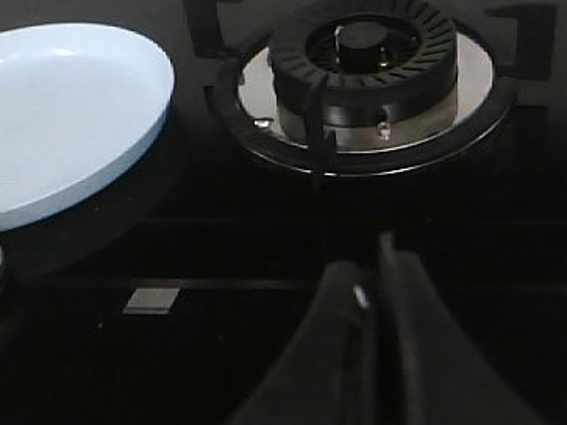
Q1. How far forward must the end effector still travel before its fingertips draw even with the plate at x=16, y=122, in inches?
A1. 12.6

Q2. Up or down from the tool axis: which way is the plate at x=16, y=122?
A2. down

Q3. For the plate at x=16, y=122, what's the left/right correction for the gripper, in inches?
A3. 8.1 left

